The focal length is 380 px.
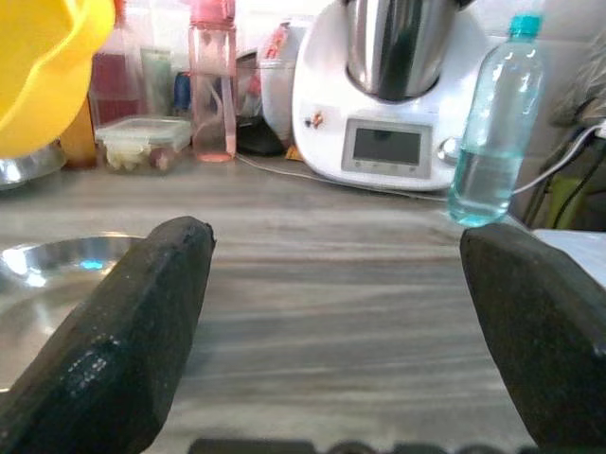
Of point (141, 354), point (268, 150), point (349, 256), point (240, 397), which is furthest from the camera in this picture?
point (268, 150)

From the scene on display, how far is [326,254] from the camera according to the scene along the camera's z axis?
1.178 ft

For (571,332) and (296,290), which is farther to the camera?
(296,290)

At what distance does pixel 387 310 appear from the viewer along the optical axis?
0.930ft

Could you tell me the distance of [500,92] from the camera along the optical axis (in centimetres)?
40.1

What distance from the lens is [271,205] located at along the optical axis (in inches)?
18.45

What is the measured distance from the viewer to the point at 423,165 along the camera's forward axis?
1.703ft

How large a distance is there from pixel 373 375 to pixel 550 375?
0.550ft

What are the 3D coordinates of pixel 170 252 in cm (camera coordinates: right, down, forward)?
(-2.6, 0.6, 7.5)

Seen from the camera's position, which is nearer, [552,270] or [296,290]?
[552,270]

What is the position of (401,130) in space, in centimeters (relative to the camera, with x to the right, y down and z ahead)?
(14.0, -12.7, 54.0)

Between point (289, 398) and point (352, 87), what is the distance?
0.48 m

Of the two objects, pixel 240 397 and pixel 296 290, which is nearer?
pixel 240 397

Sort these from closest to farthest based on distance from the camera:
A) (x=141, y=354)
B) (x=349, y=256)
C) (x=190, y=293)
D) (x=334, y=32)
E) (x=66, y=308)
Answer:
1. (x=141, y=354)
2. (x=190, y=293)
3. (x=66, y=308)
4. (x=349, y=256)
5. (x=334, y=32)

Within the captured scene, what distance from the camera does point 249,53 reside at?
696 mm

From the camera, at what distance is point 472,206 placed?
1.456 ft

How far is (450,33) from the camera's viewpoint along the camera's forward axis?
55.5 centimetres

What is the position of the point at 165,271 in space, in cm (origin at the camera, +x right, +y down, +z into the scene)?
(-2.5, 1.0, 7.1)

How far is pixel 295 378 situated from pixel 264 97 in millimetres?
580

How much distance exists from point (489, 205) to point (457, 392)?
0.927ft

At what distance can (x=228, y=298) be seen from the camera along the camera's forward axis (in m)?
0.28

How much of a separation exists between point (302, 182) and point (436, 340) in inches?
13.95
